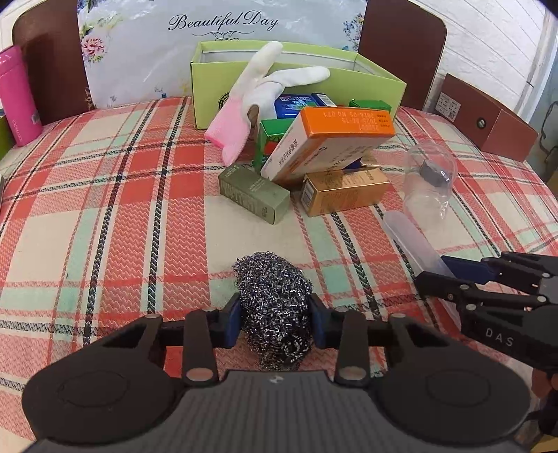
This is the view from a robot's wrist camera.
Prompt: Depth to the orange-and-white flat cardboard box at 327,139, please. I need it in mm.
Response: About 141 millimetres

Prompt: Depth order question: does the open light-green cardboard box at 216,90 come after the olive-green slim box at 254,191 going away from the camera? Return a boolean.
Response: True

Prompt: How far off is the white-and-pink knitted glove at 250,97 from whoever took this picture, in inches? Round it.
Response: About 8 inches

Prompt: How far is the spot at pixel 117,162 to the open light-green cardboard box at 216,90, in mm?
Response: About 137 millimetres

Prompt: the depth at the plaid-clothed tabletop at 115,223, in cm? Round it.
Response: About 19 centimetres

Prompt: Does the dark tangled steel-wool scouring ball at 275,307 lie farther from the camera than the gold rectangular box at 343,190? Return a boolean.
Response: False

